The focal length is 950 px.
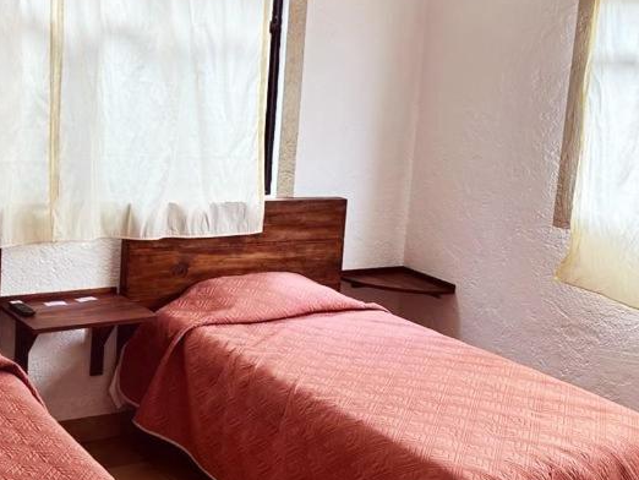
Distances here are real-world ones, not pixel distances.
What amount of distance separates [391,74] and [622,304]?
1.41 metres

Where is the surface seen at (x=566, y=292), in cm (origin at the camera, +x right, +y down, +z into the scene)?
(95, 20, 363)

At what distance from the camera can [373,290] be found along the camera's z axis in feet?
14.1

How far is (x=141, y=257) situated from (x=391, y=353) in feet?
3.26

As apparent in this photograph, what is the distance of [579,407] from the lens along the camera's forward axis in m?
2.81

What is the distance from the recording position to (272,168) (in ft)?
12.7

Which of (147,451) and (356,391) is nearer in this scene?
(356,391)

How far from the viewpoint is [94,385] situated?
356cm

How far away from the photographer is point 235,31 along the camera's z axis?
352 centimetres

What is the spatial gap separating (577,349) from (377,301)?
1024 millimetres

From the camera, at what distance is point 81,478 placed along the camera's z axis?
2.15 meters

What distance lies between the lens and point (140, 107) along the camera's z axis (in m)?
3.37

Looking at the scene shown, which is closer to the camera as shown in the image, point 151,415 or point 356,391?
point 356,391

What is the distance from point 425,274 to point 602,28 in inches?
54.9

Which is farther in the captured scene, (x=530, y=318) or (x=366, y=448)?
(x=530, y=318)

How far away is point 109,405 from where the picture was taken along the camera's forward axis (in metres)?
3.60

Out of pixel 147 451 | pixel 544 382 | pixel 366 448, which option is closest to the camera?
pixel 366 448

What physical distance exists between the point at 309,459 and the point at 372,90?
1.87 meters

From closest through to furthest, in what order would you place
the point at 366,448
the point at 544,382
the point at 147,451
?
the point at 366,448
the point at 544,382
the point at 147,451

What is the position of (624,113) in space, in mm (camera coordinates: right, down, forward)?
(1076, -446, 3288)

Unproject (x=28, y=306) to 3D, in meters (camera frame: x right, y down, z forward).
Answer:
(-0.97, 0.22, 3.21)

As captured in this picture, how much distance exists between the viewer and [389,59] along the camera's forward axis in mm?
4061

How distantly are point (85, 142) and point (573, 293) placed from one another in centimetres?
188
